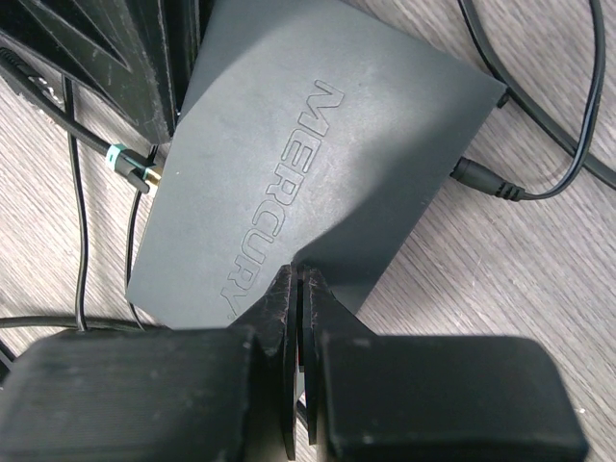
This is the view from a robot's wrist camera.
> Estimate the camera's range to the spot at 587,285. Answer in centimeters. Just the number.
14.6
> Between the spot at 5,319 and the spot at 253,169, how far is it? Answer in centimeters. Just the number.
22.8
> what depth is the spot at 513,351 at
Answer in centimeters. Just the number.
3.3
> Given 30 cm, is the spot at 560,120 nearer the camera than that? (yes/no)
yes
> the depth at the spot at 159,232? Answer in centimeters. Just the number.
16.6
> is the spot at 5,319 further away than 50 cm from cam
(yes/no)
no
